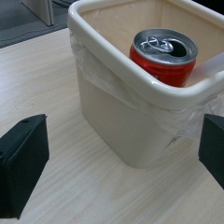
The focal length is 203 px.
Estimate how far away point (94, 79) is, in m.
0.20
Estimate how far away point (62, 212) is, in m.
0.22
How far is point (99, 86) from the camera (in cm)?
19.6
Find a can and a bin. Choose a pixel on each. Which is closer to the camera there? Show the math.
Can: at (163, 56), depth ≈ 16.0 cm
Bin: at (135, 121), depth ≈ 19.4 cm
Depths: 16.0 < 19.4
Answer: can
